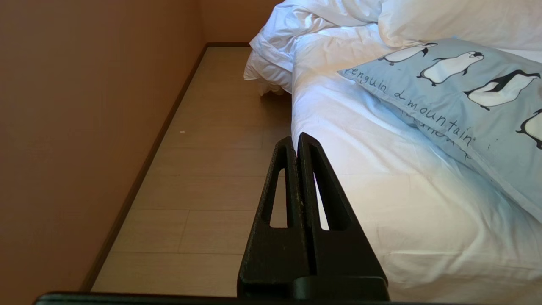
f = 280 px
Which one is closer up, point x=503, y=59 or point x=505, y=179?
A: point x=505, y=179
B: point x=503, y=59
A: point x=505, y=179
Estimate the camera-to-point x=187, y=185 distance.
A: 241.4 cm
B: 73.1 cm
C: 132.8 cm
C: 132.8 cm
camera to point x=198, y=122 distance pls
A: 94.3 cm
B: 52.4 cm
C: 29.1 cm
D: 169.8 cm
D: 169.8 cm
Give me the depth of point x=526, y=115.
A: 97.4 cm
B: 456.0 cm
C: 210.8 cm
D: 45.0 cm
D: 45.0 cm
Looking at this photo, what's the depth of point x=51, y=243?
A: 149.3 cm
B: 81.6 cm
B: 81.6 cm
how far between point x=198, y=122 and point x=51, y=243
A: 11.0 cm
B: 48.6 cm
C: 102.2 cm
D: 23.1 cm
C: 102.2 cm
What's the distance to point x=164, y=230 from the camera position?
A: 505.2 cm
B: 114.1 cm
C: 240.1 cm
B: 114.1 cm
